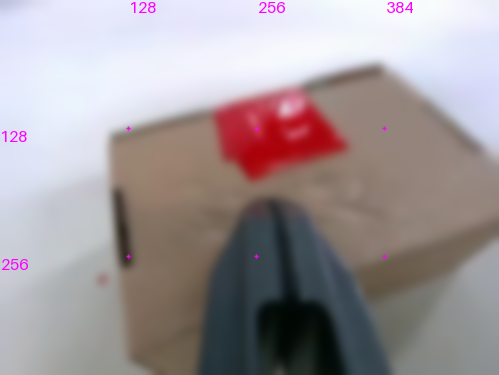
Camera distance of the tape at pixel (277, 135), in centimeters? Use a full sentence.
The distance from the camera to the tape at pixel (277, 135) is 12.7cm.

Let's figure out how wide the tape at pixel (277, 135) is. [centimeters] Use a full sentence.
A grasp on the tape at pixel (277, 135) requires a jaw opening of about 4.7cm.

